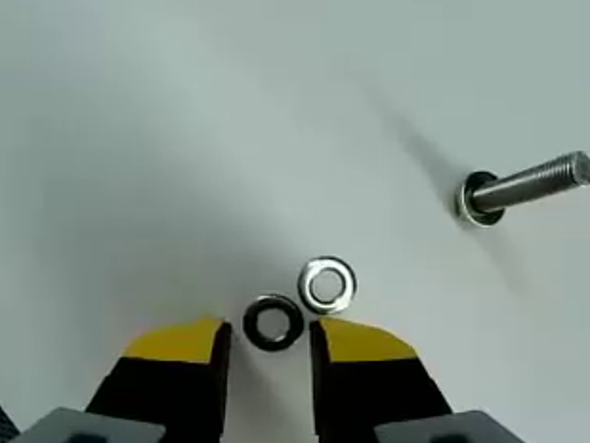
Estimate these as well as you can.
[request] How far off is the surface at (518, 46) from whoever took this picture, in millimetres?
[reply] Depth: 151 millimetres.
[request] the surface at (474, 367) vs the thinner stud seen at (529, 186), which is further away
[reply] Probably the surface at (474, 367).
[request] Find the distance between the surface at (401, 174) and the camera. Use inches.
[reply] It's 5.5 inches away.
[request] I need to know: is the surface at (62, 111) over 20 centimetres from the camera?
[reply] no
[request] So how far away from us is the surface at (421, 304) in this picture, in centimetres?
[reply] I'd estimate 13.8 centimetres.
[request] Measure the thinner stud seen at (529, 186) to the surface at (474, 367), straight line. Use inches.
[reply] Straight line: 3.0 inches.
